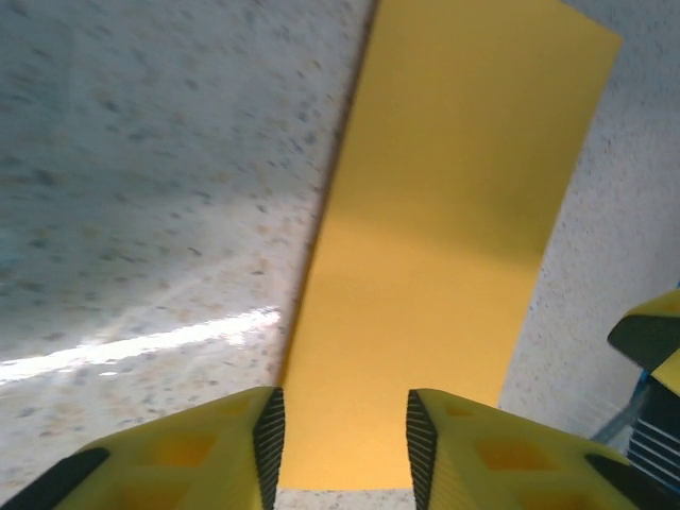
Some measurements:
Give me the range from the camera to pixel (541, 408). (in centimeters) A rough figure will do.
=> 34 cm.
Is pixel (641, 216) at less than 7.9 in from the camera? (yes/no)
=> No.
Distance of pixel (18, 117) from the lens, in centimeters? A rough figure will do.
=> 8 cm.
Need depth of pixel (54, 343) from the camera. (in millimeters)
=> 101 mm.
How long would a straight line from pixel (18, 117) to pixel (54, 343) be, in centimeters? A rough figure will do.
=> 5 cm.
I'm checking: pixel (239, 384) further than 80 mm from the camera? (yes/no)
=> Yes.
